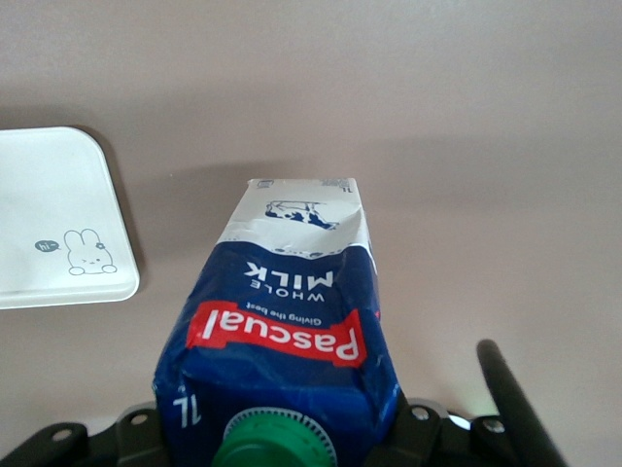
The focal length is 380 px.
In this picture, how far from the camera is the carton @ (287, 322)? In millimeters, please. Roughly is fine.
Approximately 120 millimetres.
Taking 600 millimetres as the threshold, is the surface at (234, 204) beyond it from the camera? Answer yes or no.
No
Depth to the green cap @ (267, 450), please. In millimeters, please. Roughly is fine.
It's 90 millimetres away.
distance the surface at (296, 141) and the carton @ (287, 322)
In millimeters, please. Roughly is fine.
Approximately 319 millimetres.
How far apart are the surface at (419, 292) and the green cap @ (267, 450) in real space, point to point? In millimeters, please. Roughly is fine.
Estimated: 448 millimetres.
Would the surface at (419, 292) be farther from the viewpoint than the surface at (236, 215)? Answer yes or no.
Yes
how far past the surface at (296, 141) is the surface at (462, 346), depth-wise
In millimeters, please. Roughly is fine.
Close to 149 millimetres.
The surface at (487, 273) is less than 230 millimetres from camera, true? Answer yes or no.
No
